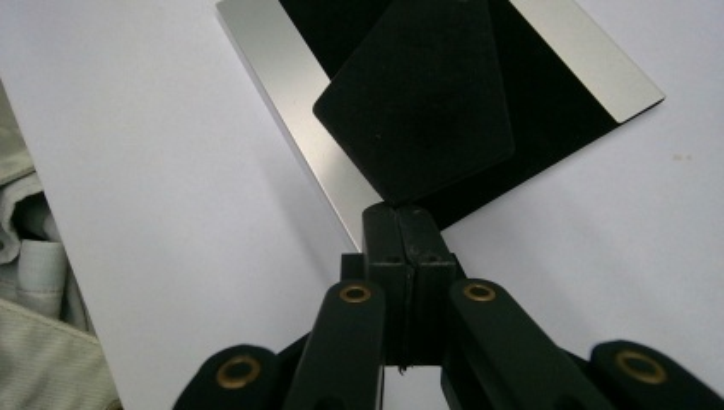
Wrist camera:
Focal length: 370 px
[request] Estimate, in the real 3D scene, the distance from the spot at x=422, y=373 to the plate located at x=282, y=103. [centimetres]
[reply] 13.1 cm.
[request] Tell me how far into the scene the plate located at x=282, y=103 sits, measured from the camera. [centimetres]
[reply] 17.5 cm.
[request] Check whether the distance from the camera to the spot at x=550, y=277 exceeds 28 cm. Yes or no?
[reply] No.
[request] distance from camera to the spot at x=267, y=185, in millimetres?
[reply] 164 mm.
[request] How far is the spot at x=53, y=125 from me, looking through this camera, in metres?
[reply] 0.175 m.
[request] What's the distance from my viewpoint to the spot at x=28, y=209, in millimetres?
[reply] 223 mm.
